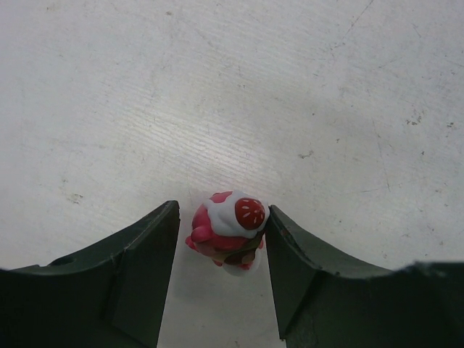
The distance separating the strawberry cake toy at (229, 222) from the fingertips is 3.3 centimeters.
